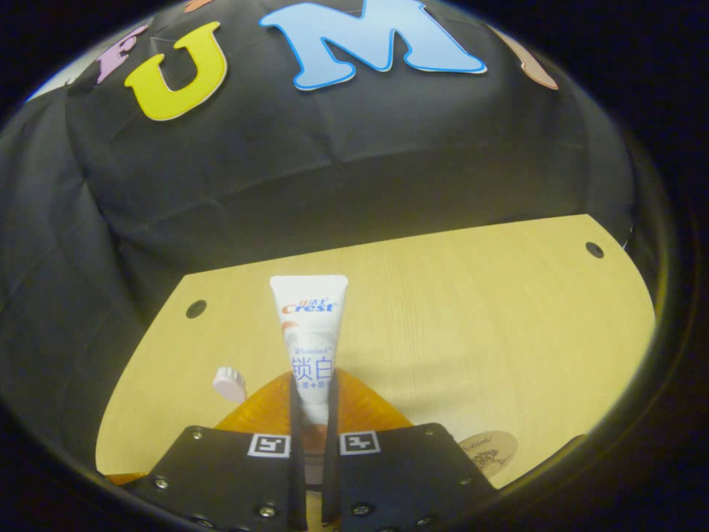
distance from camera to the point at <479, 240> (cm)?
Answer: The depth is 39.6 centimeters.
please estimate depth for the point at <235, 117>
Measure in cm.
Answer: It's 33.2 centimeters away.
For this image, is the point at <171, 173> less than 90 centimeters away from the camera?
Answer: yes
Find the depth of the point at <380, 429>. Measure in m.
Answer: Depth: 0.076 meters.
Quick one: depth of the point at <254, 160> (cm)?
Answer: Close to 39.1 centimeters.
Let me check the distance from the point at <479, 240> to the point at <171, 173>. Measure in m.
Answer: I'd say 0.682 meters.
